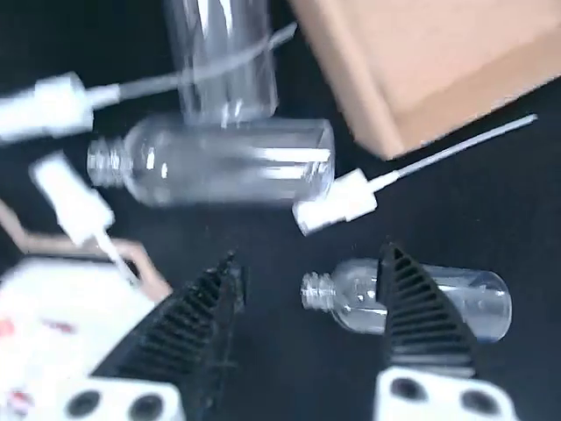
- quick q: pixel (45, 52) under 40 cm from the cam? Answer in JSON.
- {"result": true}
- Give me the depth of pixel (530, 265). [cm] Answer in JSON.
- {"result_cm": 26.3}
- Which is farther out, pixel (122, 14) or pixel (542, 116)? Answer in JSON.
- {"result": "pixel (542, 116)"}
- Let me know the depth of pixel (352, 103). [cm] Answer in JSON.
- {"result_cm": 18.1}
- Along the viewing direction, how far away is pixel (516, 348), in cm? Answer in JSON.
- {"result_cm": 28.5}
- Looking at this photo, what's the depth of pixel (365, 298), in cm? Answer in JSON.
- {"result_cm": 21.0}
